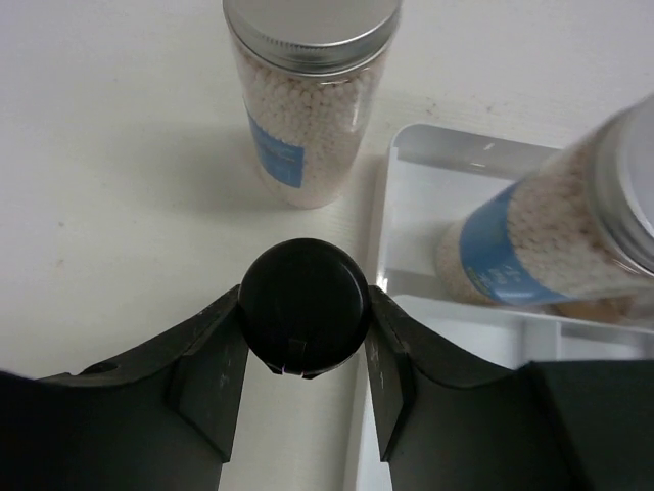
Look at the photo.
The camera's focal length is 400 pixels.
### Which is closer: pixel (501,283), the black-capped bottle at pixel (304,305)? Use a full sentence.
Between pixel (501,283) and the black-capped bottle at pixel (304,305), the one more in the foreground is the black-capped bottle at pixel (304,305).

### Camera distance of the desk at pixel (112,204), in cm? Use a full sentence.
The estimated depth of the desk at pixel (112,204) from the camera is 25.1 centimeters.

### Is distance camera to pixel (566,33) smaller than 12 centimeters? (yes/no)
no

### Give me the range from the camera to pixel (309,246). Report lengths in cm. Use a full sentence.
Seen from the camera, pixel (309,246) lies at a depth of 12.5 centimeters.

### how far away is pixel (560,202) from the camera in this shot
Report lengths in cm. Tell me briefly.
Pixel (560,202) lies at roughly 13.3 centimeters from the camera.

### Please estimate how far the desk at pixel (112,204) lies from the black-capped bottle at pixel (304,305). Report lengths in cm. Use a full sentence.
The segment joining the desk at pixel (112,204) and the black-capped bottle at pixel (304,305) has a length of 18.7 centimeters.

